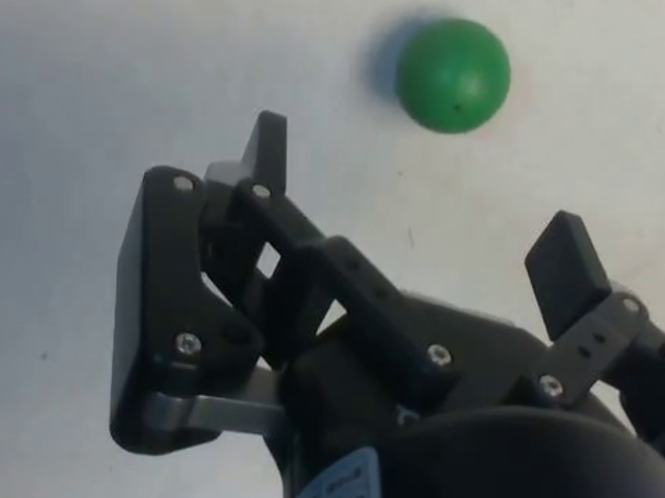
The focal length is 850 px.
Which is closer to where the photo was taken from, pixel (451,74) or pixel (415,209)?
Pixel (451,74) is the nearer one.
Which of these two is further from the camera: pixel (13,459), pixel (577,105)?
My answer is pixel (13,459).
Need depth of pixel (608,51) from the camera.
Looks like 0.363 m.
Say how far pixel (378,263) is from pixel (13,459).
Around 0.245 m.
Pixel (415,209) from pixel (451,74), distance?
Looks like 0.090 m.
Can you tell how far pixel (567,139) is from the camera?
Roughly 0.386 m from the viewpoint.
